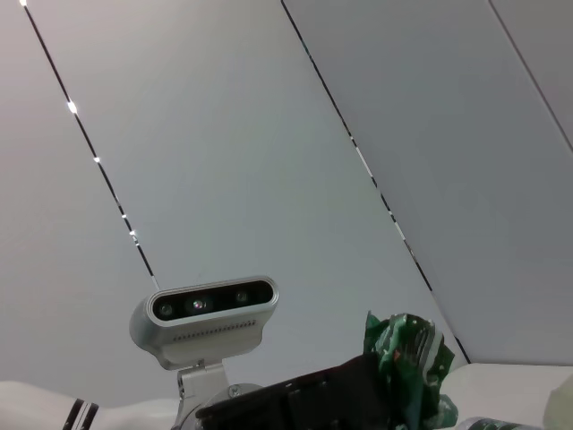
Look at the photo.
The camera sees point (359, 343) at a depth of 34 inches.
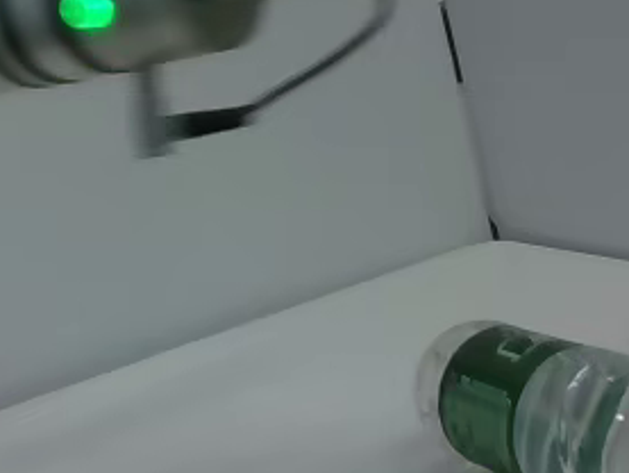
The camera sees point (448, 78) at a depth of 38 inches.
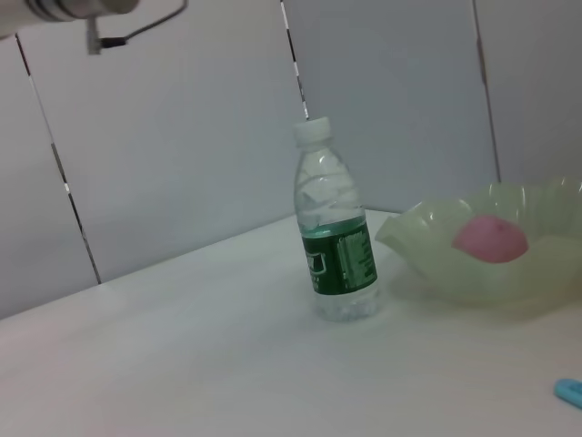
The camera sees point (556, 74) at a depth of 20 inches.
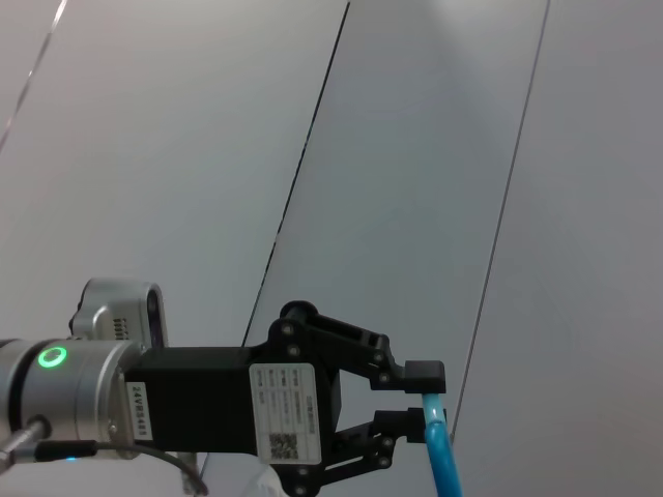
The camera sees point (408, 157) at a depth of 33 inches.
